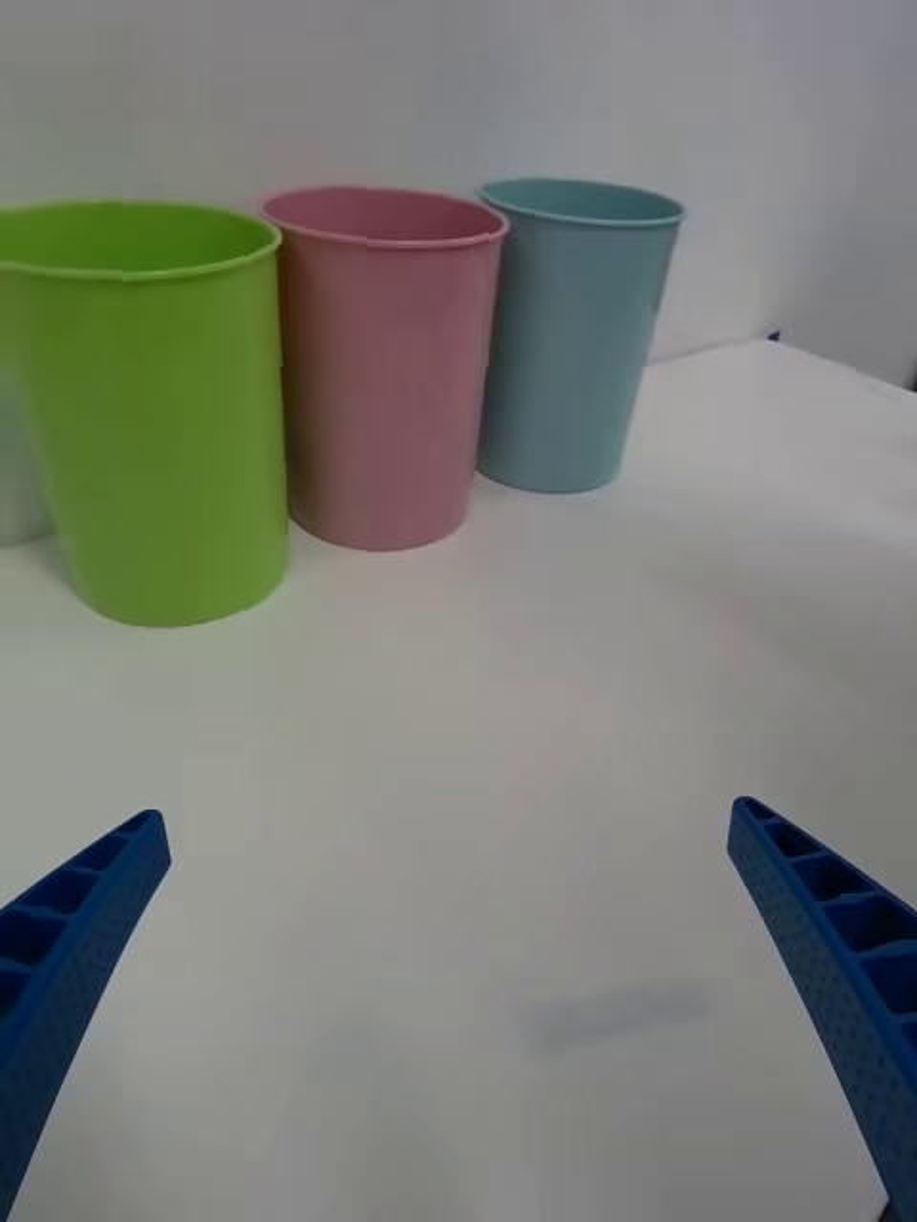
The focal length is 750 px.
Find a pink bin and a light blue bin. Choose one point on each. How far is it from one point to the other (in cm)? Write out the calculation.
Pink bin: pixel (384, 363), depth ≈ 48.4 cm
Light blue bin: pixel (575, 331), depth ≈ 57.7 cm
Offset across the image ≈ 14.9 cm
Depth offset = 57.7 - 48.4 = 9.3 cm
Total distance = √(offset across the image² + depth offset²) = √(14.9² + 9.3²) = 17.6 cm
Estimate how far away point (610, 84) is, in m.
0.657
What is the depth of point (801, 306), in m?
1.066
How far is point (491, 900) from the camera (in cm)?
35.5
